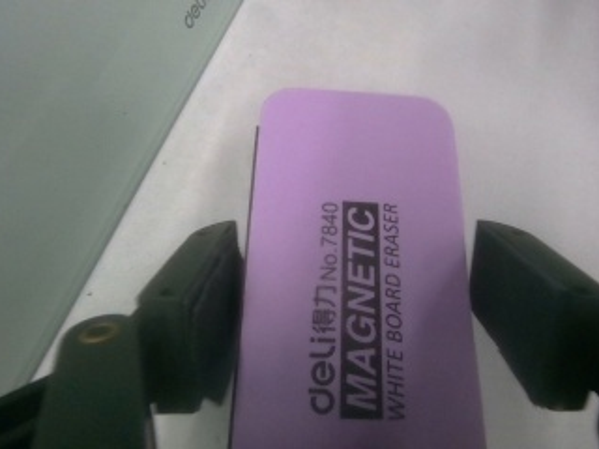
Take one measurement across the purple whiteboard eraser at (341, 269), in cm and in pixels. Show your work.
Physical size ≈ 4.3 cm
Edge pixels: (248, 269), (465, 269)
Size in pixels = 465 − 248 = 217 px
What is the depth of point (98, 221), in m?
0.111
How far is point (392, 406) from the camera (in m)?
0.072
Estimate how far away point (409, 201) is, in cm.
8.6
